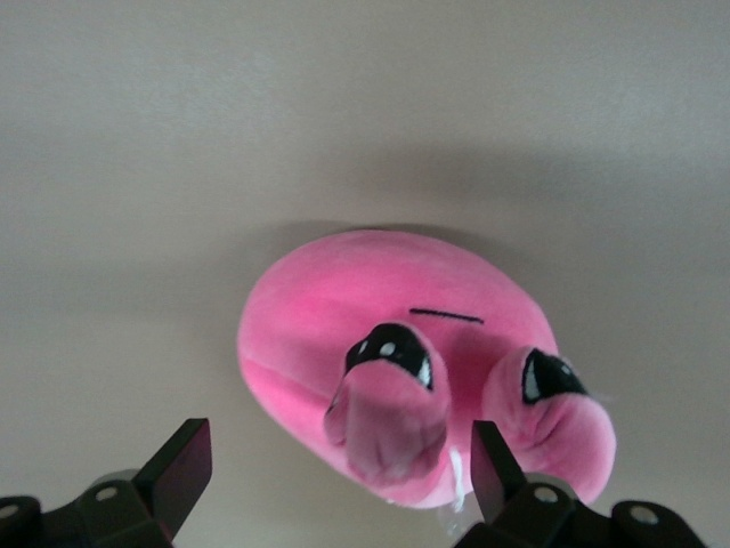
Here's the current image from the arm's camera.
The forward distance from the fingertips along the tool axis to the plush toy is 2.7 centimetres.
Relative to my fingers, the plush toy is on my right.
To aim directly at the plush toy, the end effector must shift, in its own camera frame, up.
